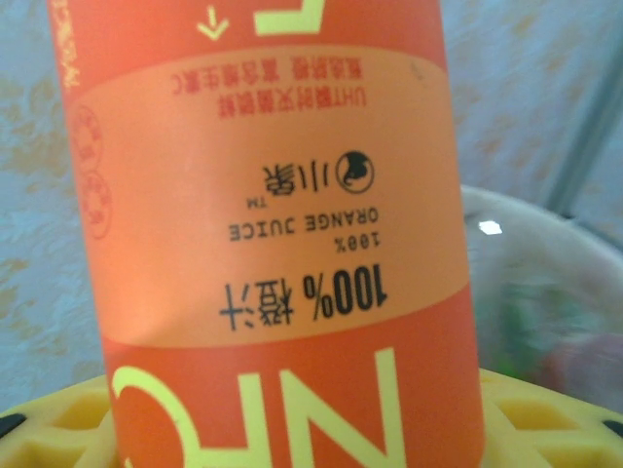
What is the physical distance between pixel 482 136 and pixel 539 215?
160 mm

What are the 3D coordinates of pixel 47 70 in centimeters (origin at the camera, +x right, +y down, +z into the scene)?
(-10.9, -6.9, 15.9)

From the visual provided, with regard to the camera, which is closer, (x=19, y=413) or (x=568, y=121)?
(x=19, y=413)

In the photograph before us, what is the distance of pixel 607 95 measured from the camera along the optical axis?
0.451 meters

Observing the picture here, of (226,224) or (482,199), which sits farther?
(482,199)

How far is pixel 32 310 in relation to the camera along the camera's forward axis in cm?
22.2

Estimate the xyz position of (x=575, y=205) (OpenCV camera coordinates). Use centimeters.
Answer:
(41.3, -4.6, 58.2)

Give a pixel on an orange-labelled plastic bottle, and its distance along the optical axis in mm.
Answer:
[282, 225], 49 mm

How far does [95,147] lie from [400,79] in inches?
1.74

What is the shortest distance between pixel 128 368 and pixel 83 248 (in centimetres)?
19.3

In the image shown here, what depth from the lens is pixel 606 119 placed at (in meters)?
0.474

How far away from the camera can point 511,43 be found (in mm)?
321

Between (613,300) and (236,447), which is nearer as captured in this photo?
(236,447)

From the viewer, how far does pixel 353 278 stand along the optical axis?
0.051 m

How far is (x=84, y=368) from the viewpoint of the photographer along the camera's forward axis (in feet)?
0.889

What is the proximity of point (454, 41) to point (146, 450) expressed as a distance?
0.316 meters

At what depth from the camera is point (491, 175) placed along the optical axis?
448mm

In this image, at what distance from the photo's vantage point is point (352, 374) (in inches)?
1.96
